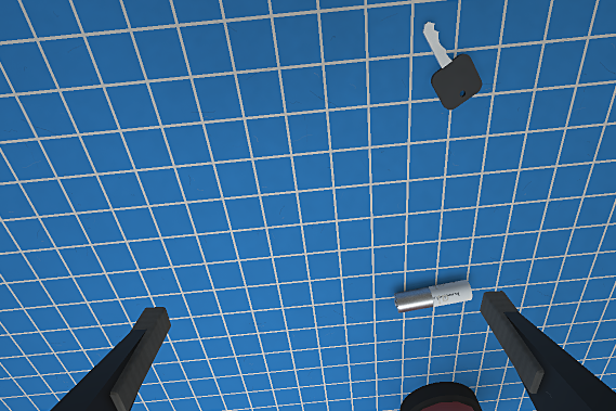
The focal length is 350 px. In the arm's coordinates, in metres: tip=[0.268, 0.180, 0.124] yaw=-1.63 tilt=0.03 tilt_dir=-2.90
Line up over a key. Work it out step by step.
Key: at (451, 73)
Spot straight below the gripper: (318, 163)
Error right in the picture ≈ 0.090 m
Error up in the picture ≈ 0.058 m
Picture right, in the arm's axes = (cos(yaw), sin(yaw)) = (cos(-1.63), sin(-1.63)) = (-0.059, -0.998)
Picture up, in the arm's axes = (-sin(yaw), cos(yaw)) = (0.998, -0.059)
Move = error right × picture right + error up × picture up = 0.090 × (-0.059, -0.998) + 0.058 × (0.998, -0.059) = (0.053, -0.093) m
New position = tip + move = (0.268, 0.180) + (0.053, -0.093) = (0.321, 0.087) m
Length of the move = √(0.053² + (-0.093)²) = 0.107 m
Lined up to begin with (within 0.02 m)? 0.107 ≥ 0.02, so no
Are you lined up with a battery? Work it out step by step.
Battery: at (433, 296)
Spot straight below the gripper: (318, 163)
Error right in the picture ≈ 0.095 m
Error up in the picture ≈ -0.118 m
Picture right, in the arm's axes = (cos(yaw), sin(yaw)) = (cos(-1.63), sin(-1.63)) = (-0.059, -0.998)
Picture up, in the arm's axes = (-sin(yaw), cos(yaw)) = (0.998, -0.059)
Move = error right × picture right + error up × picture up = 0.095 × (-0.059, -0.998) + (-0.118) × (0.998, -0.059) = (-0.123, -0.088) m
New position = tip + move = (0.268, 0.180) + (-0.123, -0.088) = (0.145, 0.092) m
Length of the move = √((-0.123)² + (-0.088)²) = 0.151 m
Lined up (within 0.02 m)? 0.151 ≥ 0.02, so no
